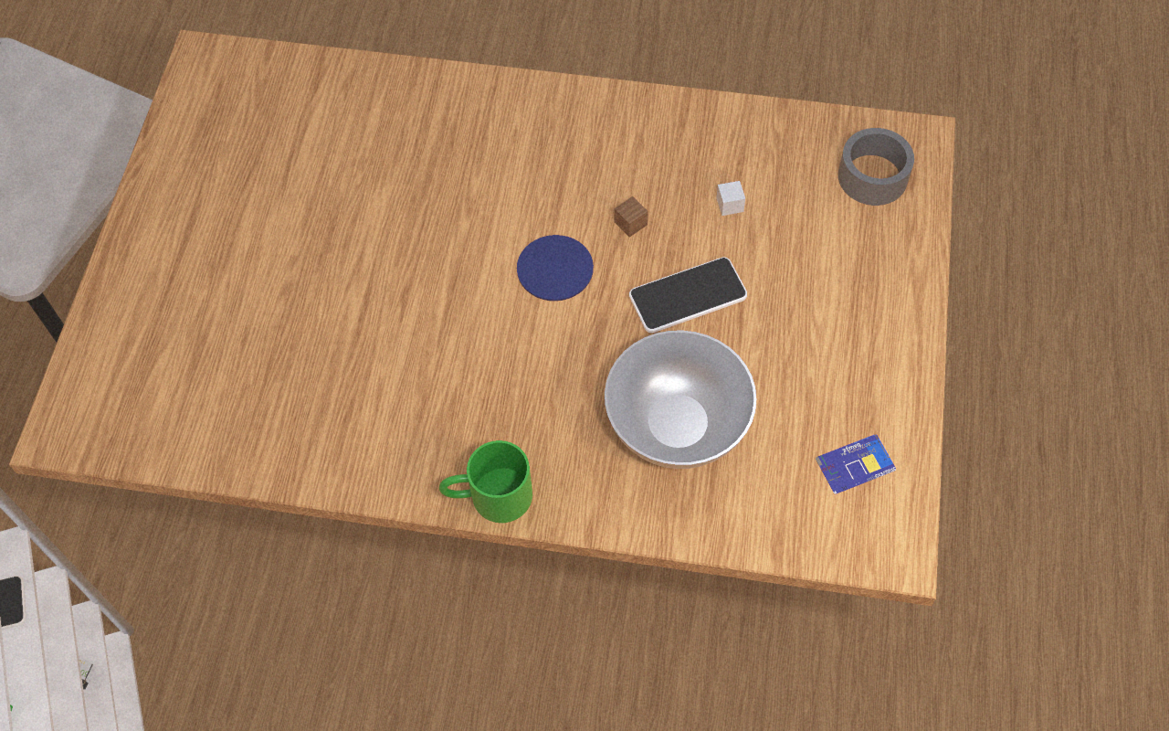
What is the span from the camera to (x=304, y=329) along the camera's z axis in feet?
5.999

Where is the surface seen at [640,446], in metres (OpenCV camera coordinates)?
(0.069, 0.100, 1.717)

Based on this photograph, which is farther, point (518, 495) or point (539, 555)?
point (539, 555)

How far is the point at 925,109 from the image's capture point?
9.826ft

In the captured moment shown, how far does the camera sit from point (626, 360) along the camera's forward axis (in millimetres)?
1733

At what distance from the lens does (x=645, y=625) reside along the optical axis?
8.038 feet

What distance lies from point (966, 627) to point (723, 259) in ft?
3.165

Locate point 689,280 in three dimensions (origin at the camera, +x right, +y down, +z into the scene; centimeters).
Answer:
(14.0, -11.2, 184.5)

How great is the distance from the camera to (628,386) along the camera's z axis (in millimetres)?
1748

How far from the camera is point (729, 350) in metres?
1.721

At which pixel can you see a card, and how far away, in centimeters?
[855, 463], 172.1 centimeters

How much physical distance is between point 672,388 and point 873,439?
259mm

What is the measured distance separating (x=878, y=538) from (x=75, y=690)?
3.985 ft

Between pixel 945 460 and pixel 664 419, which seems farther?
pixel 945 460

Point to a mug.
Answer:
(495,482)

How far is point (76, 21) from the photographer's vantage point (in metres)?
3.158

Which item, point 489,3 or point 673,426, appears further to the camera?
point 489,3

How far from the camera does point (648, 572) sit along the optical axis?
8.193 feet

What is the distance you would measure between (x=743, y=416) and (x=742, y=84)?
1.496 metres
